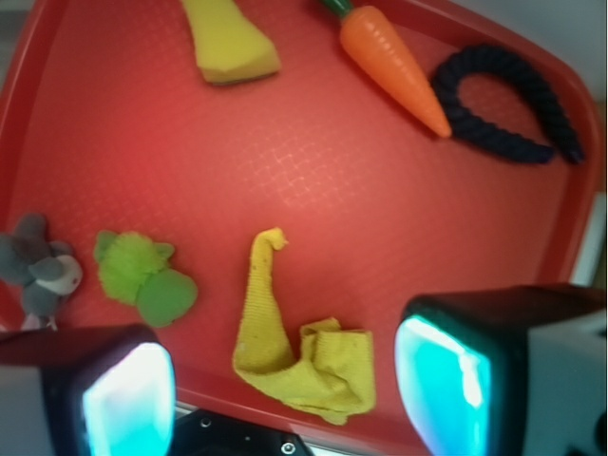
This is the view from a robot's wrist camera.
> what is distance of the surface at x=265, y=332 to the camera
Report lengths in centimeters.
18.9 cm
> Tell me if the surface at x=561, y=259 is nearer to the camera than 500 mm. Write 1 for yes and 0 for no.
1
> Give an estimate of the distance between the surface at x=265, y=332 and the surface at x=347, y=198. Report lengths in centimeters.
10.3 cm
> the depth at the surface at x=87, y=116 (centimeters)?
20.4 cm
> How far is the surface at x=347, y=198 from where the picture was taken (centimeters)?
21.4 cm
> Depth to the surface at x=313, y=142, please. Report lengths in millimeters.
210 mm
